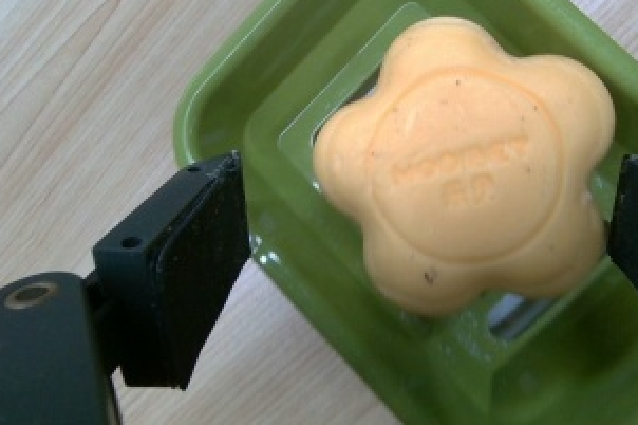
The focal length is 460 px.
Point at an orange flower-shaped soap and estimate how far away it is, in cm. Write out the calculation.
Pixel: (470, 161)
Opposite edges: (313, 154), (590, 179)
Apparent size = sqrt((590 - 313)^2 + (179 - 154)^2) = 278 px
True size: about 4.9 cm
Depth = focal length * true size / apparent size = 460 * 4.9 / 278 = 8.1 cm
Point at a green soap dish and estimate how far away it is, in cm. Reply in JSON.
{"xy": [220, 98], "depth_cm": 11.0}
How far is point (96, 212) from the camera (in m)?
0.155
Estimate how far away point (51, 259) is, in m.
0.157
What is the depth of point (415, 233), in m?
0.077
